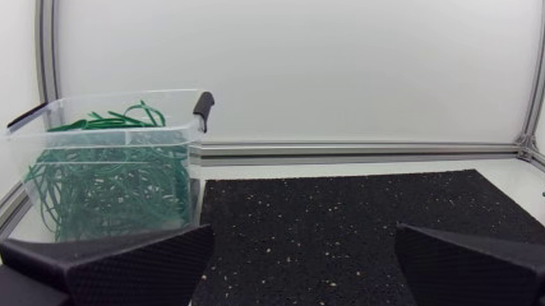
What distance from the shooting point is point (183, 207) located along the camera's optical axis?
0.32m

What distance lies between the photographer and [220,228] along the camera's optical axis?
382mm

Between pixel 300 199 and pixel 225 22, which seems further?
pixel 225 22

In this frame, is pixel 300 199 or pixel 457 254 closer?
pixel 457 254

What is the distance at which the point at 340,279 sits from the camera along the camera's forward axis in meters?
0.30

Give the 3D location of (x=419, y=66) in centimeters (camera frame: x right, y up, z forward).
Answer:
(34.0, 20.5, 59.5)

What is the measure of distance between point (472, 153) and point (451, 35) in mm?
335

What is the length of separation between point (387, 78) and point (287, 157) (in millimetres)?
287

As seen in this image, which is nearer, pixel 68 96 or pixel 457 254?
pixel 457 254

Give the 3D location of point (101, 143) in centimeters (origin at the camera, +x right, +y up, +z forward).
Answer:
(-16.9, 1.0, 25.0)

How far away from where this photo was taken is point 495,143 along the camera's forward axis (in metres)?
0.70

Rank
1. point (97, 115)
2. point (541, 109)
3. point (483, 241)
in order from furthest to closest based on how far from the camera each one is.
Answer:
point (541, 109) → point (97, 115) → point (483, 241)

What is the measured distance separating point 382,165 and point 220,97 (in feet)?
1.26

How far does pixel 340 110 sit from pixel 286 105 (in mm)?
121

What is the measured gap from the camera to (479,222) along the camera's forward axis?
1.271ft

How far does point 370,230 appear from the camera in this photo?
15.11 inches

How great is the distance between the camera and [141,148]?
264 millimetres

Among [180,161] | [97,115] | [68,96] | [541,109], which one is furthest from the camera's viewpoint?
[541,109]

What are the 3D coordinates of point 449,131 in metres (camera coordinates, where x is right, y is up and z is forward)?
(0.476, 0.059, 0.676)

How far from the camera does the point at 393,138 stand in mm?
663

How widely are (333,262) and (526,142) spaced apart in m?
0.84

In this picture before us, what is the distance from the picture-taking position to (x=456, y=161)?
2.135ft

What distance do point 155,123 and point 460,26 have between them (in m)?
0.70
